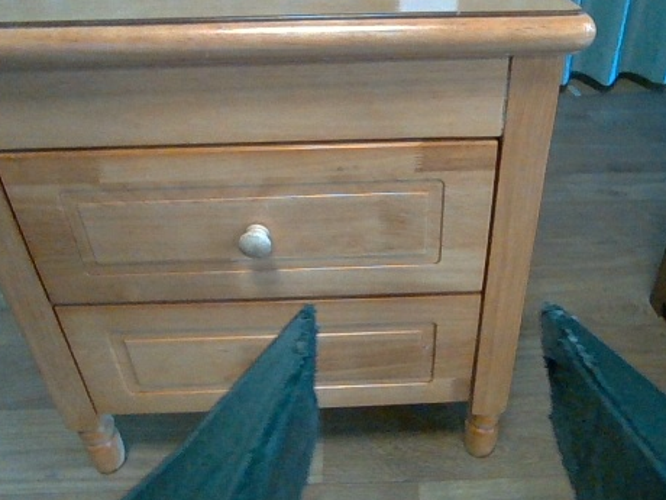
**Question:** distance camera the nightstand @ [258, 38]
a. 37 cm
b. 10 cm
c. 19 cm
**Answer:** a

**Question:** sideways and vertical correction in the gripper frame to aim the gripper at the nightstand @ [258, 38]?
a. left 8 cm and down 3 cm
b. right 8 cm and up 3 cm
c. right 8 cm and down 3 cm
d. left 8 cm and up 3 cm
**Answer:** a

